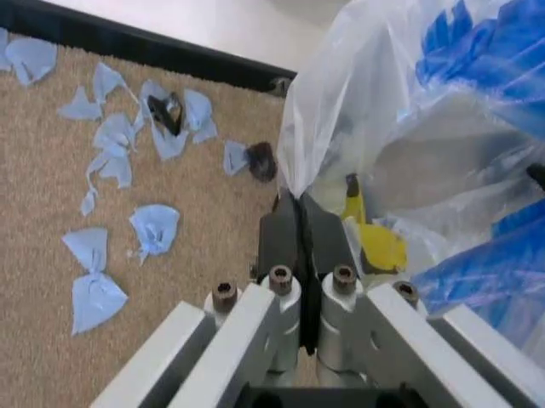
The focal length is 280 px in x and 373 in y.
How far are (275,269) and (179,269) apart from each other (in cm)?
33.2

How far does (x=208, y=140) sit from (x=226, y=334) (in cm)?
42.1

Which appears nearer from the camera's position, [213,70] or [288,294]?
[288,294]

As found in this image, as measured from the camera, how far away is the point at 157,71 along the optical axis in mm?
458

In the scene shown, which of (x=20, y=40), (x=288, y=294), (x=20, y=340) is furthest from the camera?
(x=20, y=40)

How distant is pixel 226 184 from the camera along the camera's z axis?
1.502 feet

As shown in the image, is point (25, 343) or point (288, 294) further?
point (25, 343)

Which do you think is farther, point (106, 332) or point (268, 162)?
point (268, 162)

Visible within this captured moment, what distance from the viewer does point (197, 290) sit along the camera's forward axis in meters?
0.395

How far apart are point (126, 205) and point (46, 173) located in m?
0.100

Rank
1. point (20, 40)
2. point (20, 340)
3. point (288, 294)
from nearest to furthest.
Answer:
point (288, 294)
point (20, 340)
point (20, 40)

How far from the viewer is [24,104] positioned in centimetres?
36.8

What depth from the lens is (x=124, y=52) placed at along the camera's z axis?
0.432 m

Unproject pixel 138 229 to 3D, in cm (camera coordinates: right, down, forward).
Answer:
(-18.6, 2.4, 38.4)

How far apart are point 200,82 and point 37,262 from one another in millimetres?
308

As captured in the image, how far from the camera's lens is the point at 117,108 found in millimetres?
416

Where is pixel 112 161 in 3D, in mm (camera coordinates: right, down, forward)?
(-229, -49, 395)

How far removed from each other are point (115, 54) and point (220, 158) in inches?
8.01

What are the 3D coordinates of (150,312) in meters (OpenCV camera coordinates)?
(-0.160, 0.106, 0.363)

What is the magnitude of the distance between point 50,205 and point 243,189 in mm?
264

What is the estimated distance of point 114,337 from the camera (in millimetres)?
340

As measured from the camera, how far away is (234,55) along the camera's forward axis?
47.8 cm

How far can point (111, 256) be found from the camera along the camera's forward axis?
0.363 m
